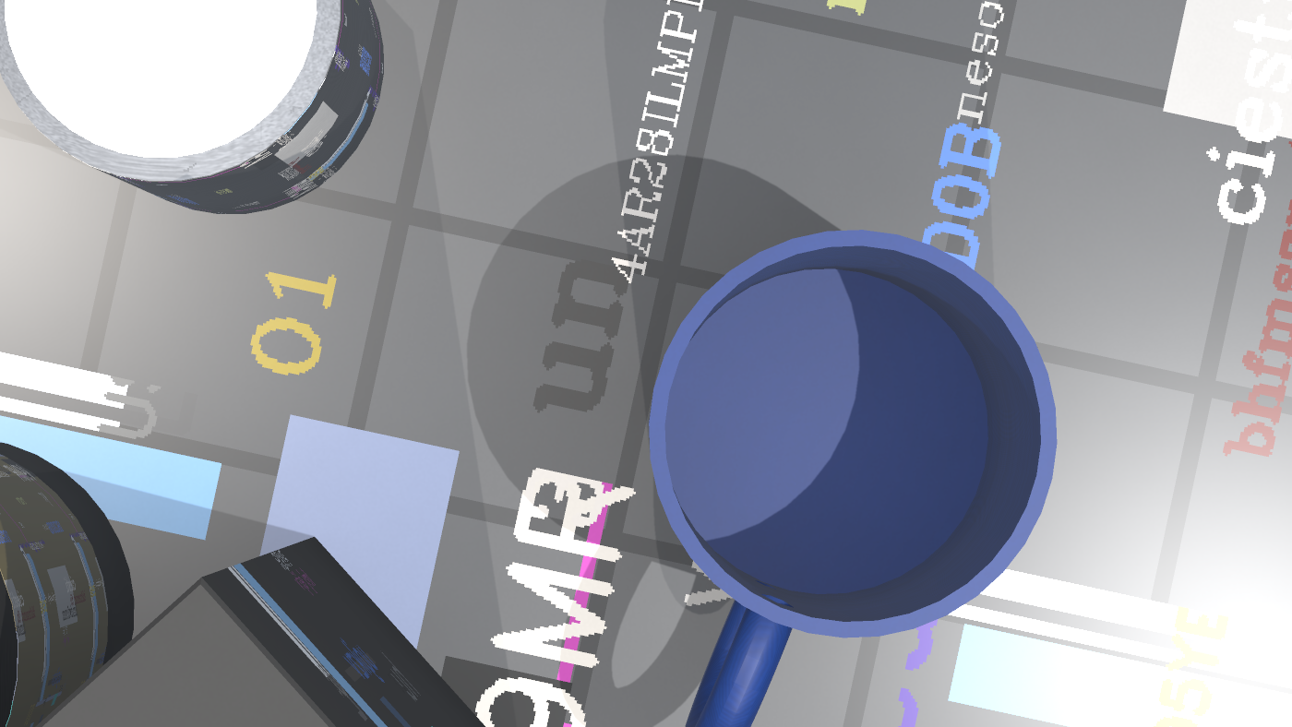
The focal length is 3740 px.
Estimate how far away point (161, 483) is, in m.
0.81
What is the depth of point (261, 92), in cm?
69.1
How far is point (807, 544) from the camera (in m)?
0.81
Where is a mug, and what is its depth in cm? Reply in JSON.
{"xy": [846, 446], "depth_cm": 80.8}
